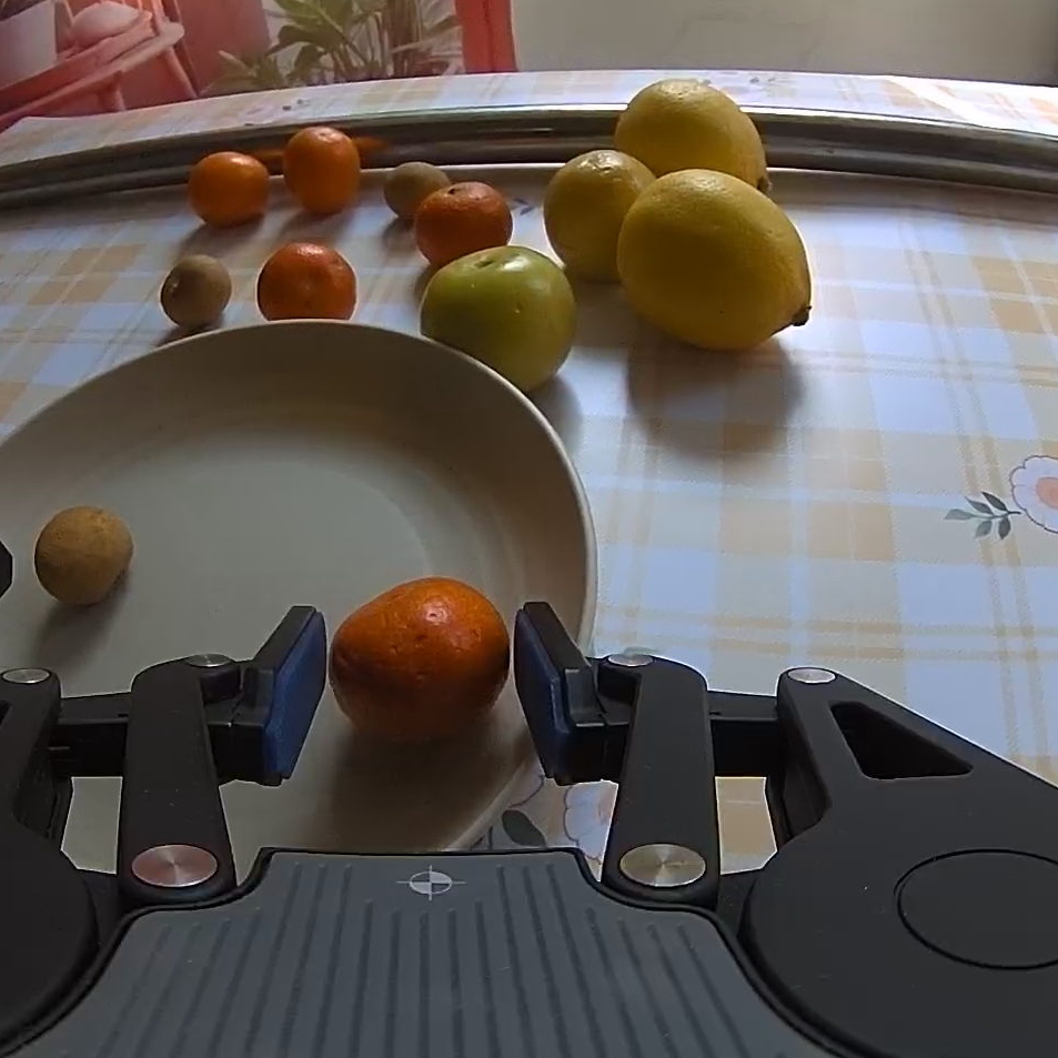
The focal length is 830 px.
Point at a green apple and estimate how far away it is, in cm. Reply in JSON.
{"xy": [504, 306], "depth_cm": 24.1}
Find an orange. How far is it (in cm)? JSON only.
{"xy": [417, 662], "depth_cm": 13.3}
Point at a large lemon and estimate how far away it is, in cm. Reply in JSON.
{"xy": [714, 261], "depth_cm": 23.2}
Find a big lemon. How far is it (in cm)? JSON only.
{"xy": [591, 195], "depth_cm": 27.8}
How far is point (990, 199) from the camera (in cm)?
29.7
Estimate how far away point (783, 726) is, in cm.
8.2
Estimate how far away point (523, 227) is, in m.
0.339
